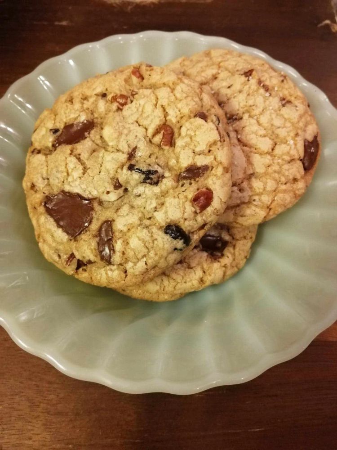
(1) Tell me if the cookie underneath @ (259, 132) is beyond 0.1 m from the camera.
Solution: yes
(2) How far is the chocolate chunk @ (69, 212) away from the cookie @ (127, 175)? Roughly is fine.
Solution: Straight line: 0.03 m.
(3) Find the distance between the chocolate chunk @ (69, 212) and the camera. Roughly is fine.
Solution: About 0.20 m.
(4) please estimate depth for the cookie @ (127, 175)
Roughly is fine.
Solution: Depth: 0.19 m.
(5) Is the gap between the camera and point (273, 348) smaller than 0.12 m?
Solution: no
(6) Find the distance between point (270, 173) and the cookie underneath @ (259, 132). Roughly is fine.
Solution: Somewhere around 0.02 m.
